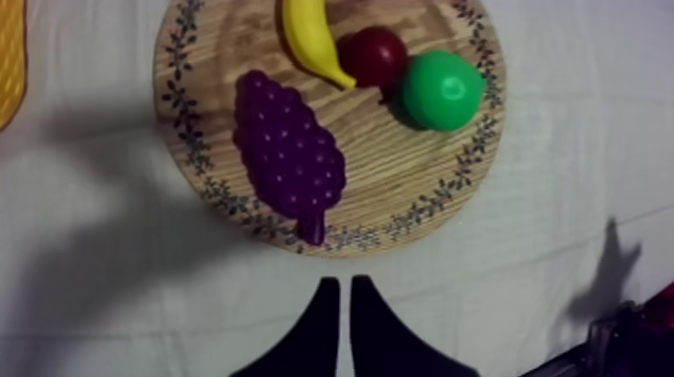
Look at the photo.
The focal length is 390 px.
From this vantage point, how far off is the green pear? -> 11.7 inches
How far away from the viewer does the curved glossy banana sit? -> 11.7 inches
I'd like to know the width of the small red fruit. -> 2.2 inches
For this image, determine the depth of the wooden board. -> 13.7 inches
Depth of the small red fruit from the viewer? -> 11.5 inches
What's the as-the-crow-flies distance from the wooden board located at (401, 174) to the green pear located at (442, 91)? -> 3.4 inches
